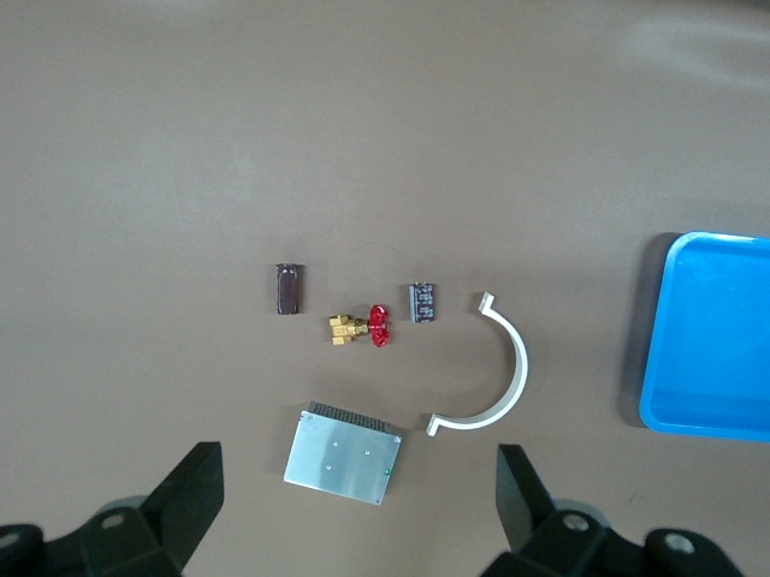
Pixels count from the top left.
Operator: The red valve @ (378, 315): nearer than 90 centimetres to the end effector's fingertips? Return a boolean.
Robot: true
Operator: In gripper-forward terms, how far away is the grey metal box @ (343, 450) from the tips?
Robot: The grey metal box @ (343, 450): 41 centimetres.
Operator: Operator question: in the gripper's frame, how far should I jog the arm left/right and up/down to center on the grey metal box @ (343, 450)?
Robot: It's 5 centimetres to the left and 17 centimetres down in the gripper's frame.
